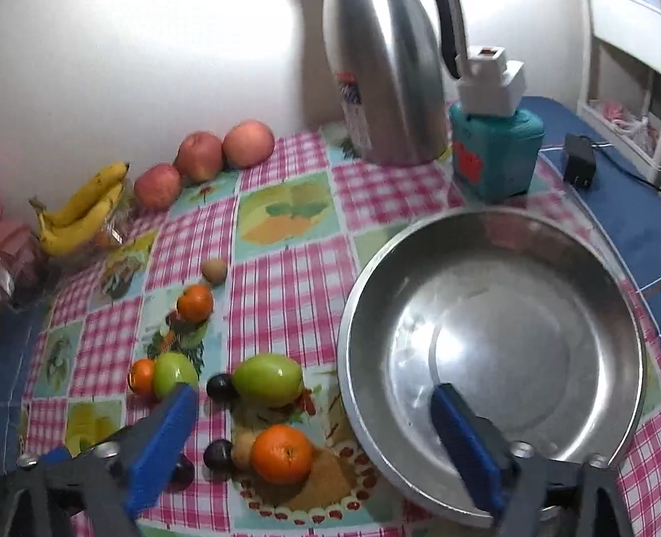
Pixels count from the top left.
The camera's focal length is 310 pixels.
From where the picture was taken, point column 423, row 325 is about 22.1 centimetres away.
From where the picture was taken, point column 212, row 280 is about 28.7 centimetres away.
The scene depth at point column 356, row 101 is 29.9 centimetres.
Relative to the camera, point column 142, row 226 sits at a depth of 42.2 centimetres.
In this image, the depth of point column 111, row 365 is roughly 26.9 centimetres.
Comparing point column 558, row 371 with point column 324, row 143, the object at greater depth is point column 324, row 143.
As the crow flies, point column 558, row 371 to point column 111, row 365 is 42.7 centimetres.
